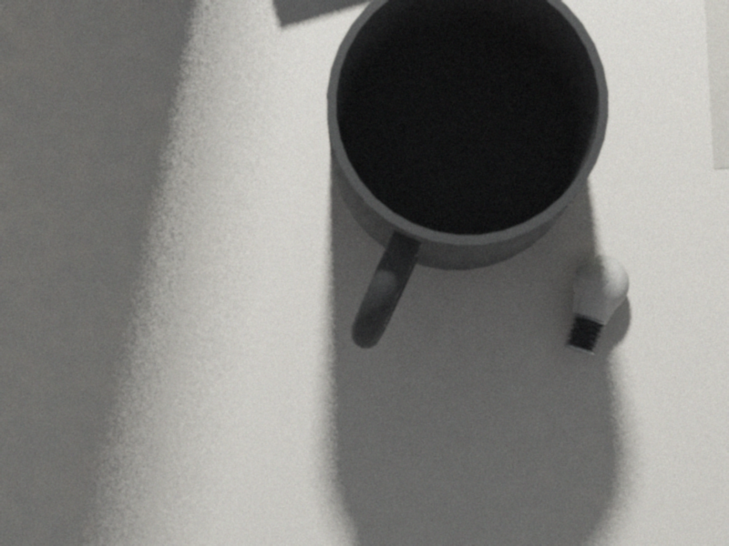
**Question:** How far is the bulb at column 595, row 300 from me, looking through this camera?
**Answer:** 98.0 cm

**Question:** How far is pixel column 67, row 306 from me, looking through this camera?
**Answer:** 99.7 cm

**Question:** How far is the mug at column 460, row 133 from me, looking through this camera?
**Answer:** 99.7 cm

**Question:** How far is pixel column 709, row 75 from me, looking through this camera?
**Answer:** 100.2 cm

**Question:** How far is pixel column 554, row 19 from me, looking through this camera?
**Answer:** 91.2 cm

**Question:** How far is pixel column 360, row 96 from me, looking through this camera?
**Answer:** 99.8 cm

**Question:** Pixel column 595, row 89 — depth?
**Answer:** 90.1 cm

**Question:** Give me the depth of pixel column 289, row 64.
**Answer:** 100.3 cm

